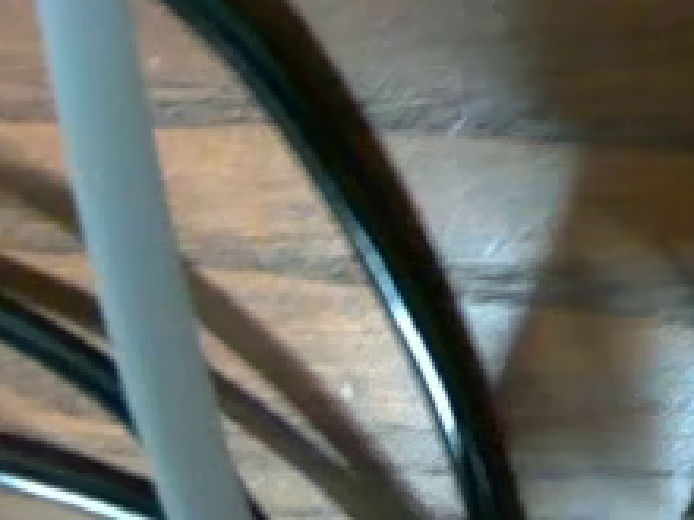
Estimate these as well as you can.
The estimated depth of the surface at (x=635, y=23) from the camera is 7.1 centimeters.
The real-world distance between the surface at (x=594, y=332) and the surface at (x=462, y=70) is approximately 2.4 centimeters.
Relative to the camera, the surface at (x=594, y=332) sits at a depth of 8.4 centimeters.
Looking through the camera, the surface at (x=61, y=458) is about 12.3 centimeters away.
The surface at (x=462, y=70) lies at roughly 7.9 centimeters from the camera.
